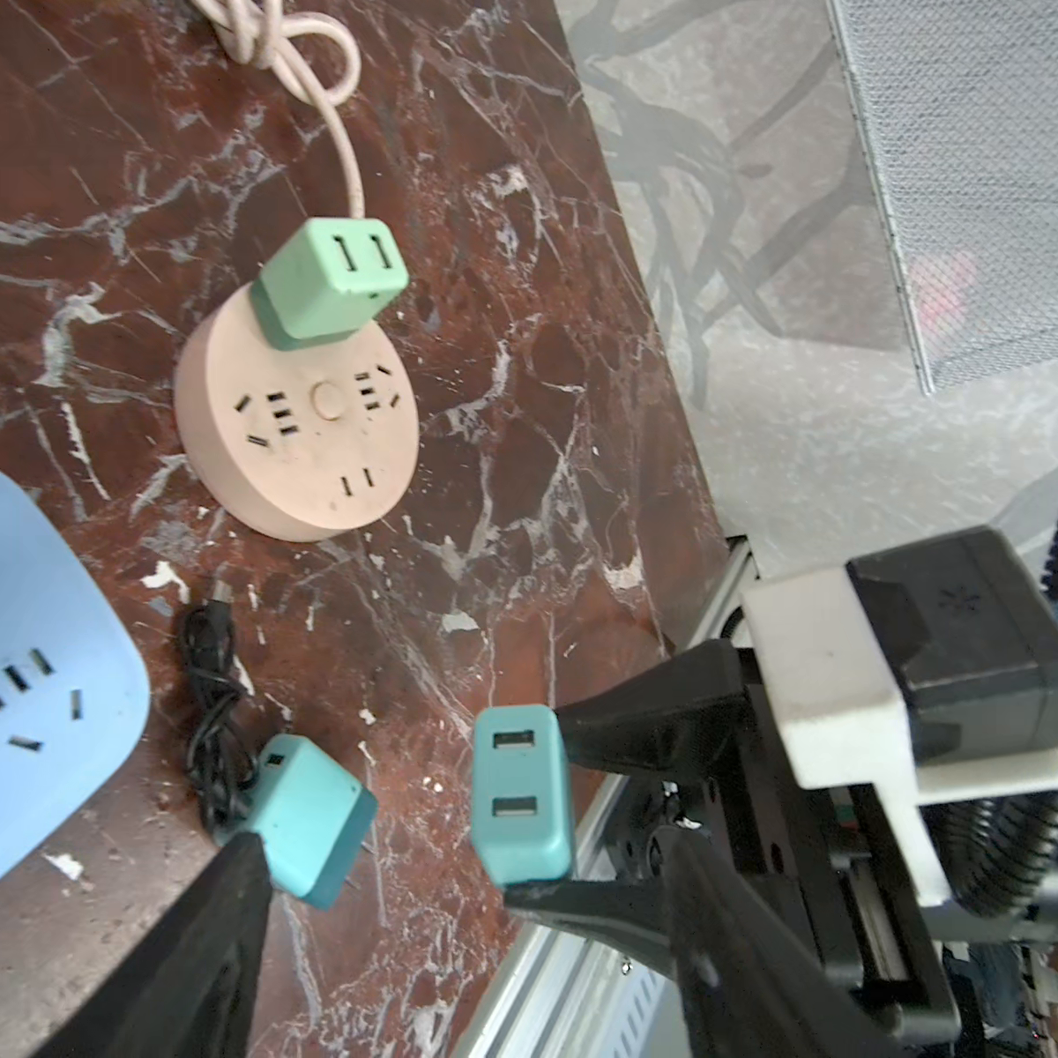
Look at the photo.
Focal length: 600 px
If a tracker's offset is estimated x minus true x (rightward positive), and it put the estimate on the blue square socket block at x=524, y=809 when the truth was the green plug at x=336, y=273, is the offset negative or positive? Format: JSON
=> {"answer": "positive"}
After a horizontal flip of the image, would the pink round socket block at x=301, y=420 sit on the right side of the blue square socket block at x=524, y=809? Format: JSON
=> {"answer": "yes"}
A horizontal line sweeps up the photo from the bottom edge. Which of the blue square socket block at x=524, y=809 or the green plug at x=336, y=273 does it touch first? Format: JSON
=> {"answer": "the blue square socket block"}
If a horizontal line swept down the image from its top edge, which would it touch first, the pink round socket block at x=301, y=420 or the blue square socket block at x=524, y=809? Format: JSON
=> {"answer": "the pink round socket block"}
